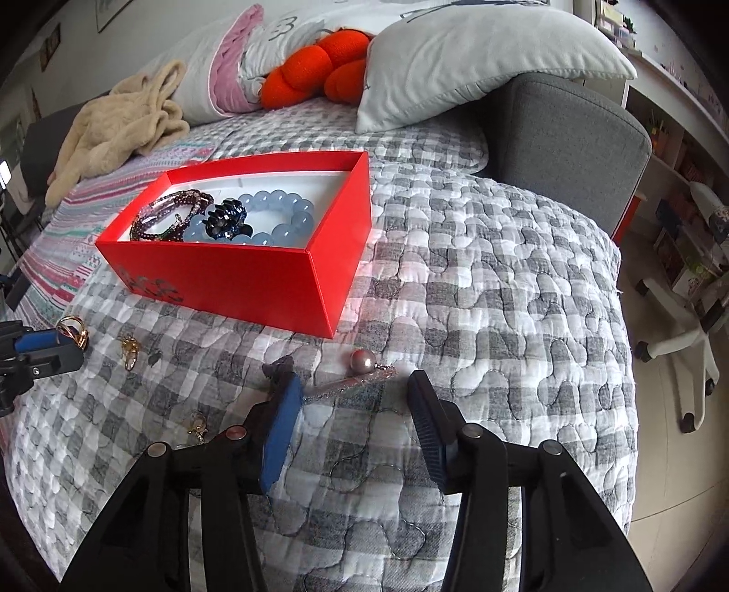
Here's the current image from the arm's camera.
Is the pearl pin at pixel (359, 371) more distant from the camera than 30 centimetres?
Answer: no
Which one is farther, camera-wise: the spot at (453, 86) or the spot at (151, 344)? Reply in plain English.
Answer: The spot at (453, 86) is farther.
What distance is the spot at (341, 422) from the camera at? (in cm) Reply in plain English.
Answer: Depth: 11.3 centimetres.
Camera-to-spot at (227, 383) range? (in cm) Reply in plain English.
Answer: 12.6 centimetres from the camera.
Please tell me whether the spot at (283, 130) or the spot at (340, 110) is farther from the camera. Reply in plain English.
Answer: the spot at (340, 110)
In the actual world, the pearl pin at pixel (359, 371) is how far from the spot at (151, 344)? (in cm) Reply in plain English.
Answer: I get 13.4 centimetres.
